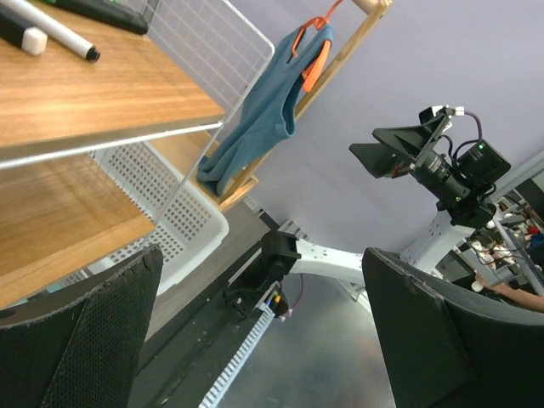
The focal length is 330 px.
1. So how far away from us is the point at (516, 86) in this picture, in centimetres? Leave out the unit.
70.3
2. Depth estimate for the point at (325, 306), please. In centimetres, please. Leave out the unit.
87.6
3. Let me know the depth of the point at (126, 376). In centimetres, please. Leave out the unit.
10.7
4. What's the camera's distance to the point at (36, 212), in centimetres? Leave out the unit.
30.1
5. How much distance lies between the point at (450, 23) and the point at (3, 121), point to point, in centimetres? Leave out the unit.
84.1
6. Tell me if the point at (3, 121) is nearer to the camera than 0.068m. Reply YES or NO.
NO
